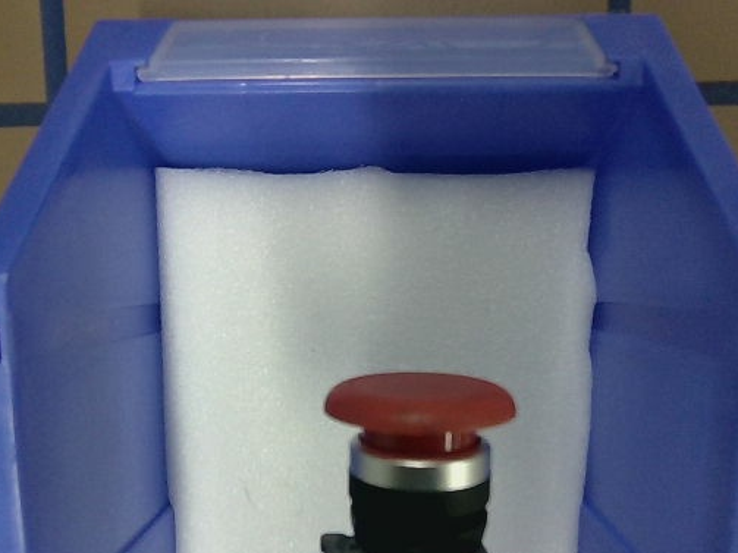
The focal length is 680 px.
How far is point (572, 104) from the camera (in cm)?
23.5
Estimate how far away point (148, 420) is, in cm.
26.6
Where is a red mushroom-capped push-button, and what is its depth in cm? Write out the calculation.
Location: (414, 414)
Edges: (330, 415), (514, 415)
Apparent span = 514 − 330 = 184 px
Actual span ≈ 4.4 cm
Distance from the camera = focal length × actual span / apparent span = 680 × 4.4 / 184 = 16.3 cm
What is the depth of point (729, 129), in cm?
29.7
